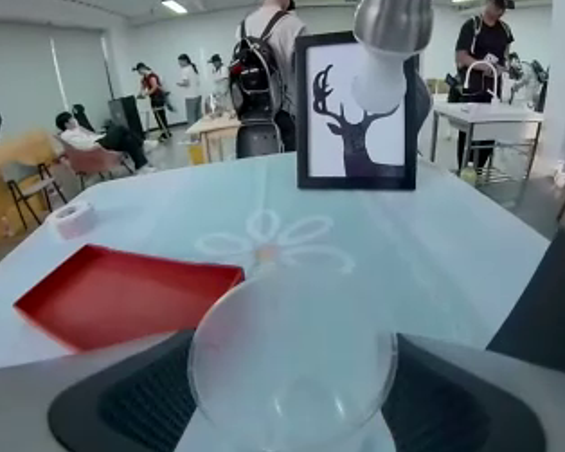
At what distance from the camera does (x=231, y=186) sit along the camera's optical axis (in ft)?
1.299

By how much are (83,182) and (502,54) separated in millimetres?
4745

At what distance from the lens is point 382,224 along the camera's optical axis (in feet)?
0.860

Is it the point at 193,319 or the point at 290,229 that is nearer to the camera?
the point at 193,319

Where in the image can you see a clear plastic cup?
(288,370)

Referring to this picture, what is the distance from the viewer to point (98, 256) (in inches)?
10.46

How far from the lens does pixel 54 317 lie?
0.196 m

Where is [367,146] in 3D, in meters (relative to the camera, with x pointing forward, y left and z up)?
(0.316, -0.105, 0.097)

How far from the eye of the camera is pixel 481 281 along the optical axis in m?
0.176

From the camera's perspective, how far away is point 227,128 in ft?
6.328

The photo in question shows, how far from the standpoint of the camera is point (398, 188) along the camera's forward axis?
31.6cm

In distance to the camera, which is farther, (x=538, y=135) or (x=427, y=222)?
(x=538, y=135)

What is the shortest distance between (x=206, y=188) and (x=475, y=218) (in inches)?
13.94

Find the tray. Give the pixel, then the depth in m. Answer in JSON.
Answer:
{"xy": [128, 298], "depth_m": 0.210}

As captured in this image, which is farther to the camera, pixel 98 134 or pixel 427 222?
pixel 98 134

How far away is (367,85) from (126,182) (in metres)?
0.452

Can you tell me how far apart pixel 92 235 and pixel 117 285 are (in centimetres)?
14.4

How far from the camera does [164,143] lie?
4227 millimetres

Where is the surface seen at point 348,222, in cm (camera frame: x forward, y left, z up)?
(27.4, -6.7, 0.3)
